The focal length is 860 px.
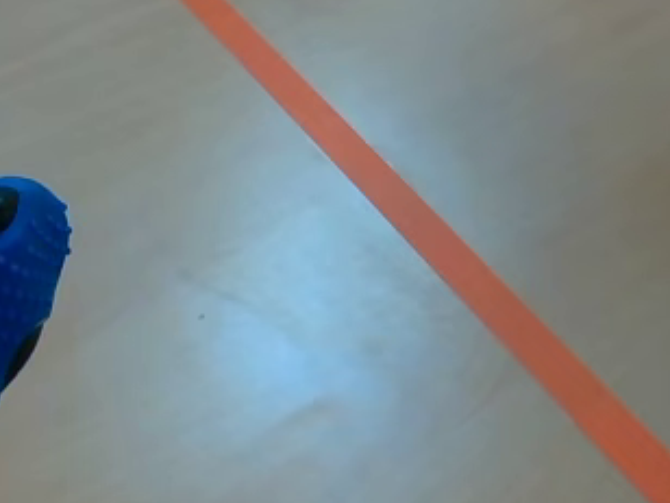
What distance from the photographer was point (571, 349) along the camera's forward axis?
34.4 centimetres

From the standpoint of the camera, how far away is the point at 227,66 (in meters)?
0.426

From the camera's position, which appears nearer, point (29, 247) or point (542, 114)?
point (29, 247)

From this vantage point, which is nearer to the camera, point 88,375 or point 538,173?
point 88,375

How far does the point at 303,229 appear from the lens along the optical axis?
1.217 ft

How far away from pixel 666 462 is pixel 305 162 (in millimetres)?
193

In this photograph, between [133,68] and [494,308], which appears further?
[133,68]

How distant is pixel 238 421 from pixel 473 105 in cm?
19.4

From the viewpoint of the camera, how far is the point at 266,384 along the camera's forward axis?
331 millimetres

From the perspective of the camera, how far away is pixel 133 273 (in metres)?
0.356

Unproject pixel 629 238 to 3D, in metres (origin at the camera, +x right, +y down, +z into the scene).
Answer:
(0.128, -0.006, 0.376)

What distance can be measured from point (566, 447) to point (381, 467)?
0.225ft

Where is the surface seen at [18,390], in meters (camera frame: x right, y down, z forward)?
(-0.119, 0.052, 0.325)

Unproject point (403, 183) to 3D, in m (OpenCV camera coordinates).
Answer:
(0.031, -0.031, 0.387)

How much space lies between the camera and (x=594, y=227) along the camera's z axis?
1.240ft

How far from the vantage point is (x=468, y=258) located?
36.6 centimetres

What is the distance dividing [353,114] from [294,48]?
0.054 meters

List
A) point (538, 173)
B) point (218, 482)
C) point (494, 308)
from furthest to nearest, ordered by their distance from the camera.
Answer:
point (538, 173) → point (494, 308) → point (218, 482)

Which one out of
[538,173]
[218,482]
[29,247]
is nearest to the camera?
[29,247]

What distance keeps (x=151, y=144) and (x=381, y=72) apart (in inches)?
4.75

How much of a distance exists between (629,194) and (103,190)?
0.237 metres

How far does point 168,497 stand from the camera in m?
0.306

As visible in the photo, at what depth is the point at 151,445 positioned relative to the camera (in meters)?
0.316
